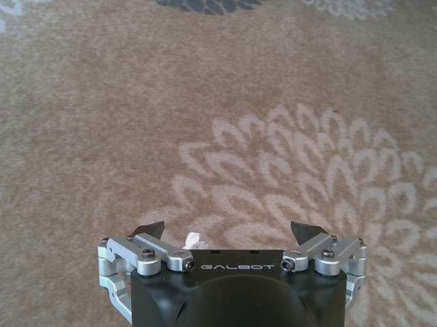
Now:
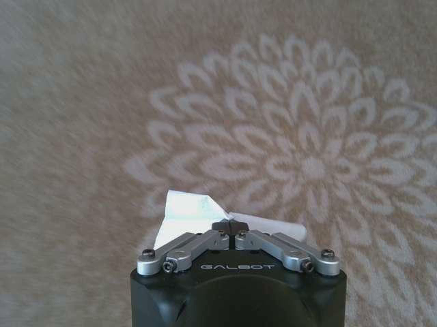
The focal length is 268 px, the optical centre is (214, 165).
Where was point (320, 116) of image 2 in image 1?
[358, 196]
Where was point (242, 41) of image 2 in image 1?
[280, 108]
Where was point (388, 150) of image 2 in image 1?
[432, 245]
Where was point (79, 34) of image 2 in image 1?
[118, 77]
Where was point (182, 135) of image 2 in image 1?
[209, 195]
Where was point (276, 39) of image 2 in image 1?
[313, 110]
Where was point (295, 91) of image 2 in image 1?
[332, 165]
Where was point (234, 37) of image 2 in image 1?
[272, 102]
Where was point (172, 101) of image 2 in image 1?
[202, 157]
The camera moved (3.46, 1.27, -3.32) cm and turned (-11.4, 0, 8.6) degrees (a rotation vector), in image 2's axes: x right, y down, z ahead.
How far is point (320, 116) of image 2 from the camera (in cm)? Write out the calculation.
Same point in image 1: (358, 196)
Lens distortion: small
Without the rotation = (358, 196) rotated by (11.4, 0, -8.6) degrees = (358, 121)
Parallax in x = 358 - 320 = 38 px
Pixels from centre = 358 - 214 = 144 px
Depth = (focal length × move right - pixels from centre × move ahead) / parallax = (268 × 3.46 - 144 × (-3.32)) / 38 = (927.28 - (-478.08)) / 38 = 1405.36 / 38 = 37.0 cm
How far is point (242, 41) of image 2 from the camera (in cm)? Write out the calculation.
Same point in image 1: (280, 108)
Lens distortion: small
Without the rotation = (280, 108) rotated by (11.4, 0, -8.6) degrees = (270, 39)
Parallax in x = 270 - 242 = 28 px
Pixels from centre = 270 - 214 = 56 px
Depth = (focal length × move right - pixels from centre × move ahead) / parallax = (268 × 3.46 - 56 × (-3.32)) / 28 = (927.28 - (-185.92)) / 28 = 1113.2 / 28 = 39.8 cm
